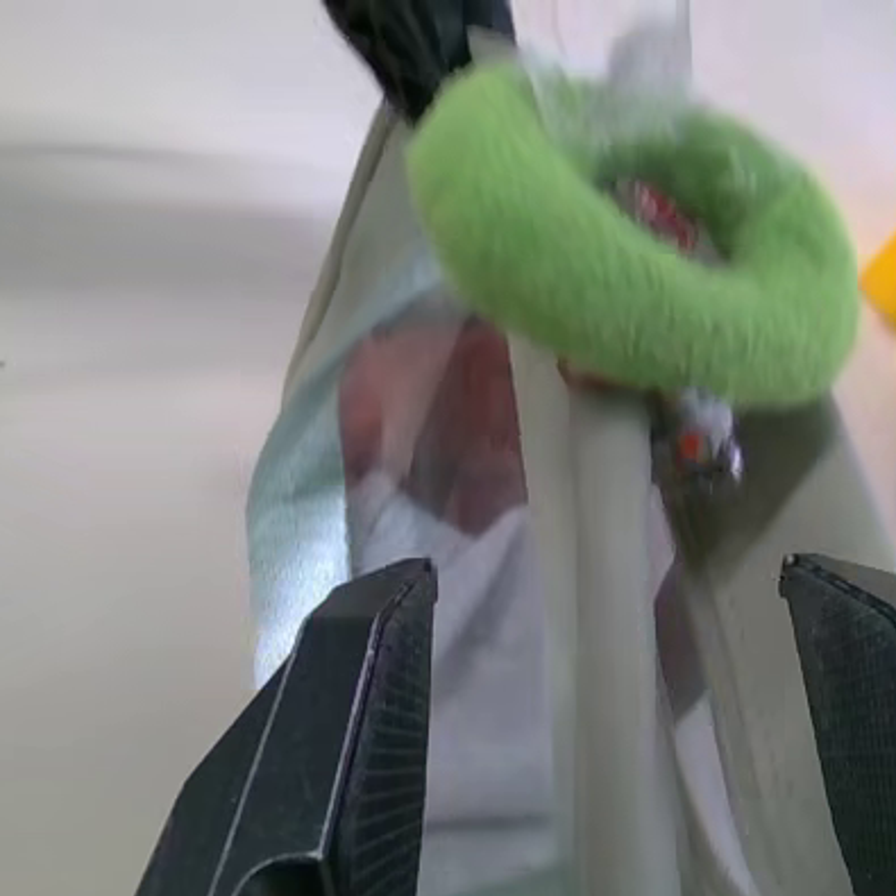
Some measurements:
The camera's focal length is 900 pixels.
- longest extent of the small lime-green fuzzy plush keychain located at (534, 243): 2.4 inches
